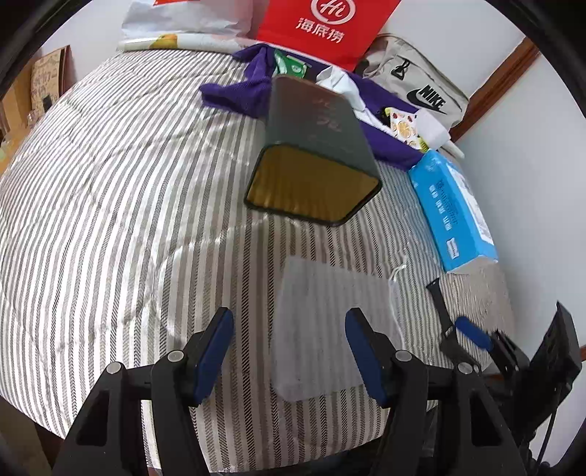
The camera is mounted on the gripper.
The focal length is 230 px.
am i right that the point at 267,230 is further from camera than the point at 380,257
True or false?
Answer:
false
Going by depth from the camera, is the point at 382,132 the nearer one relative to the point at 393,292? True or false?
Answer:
false
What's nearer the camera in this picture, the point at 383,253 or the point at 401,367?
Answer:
the point at 401,367
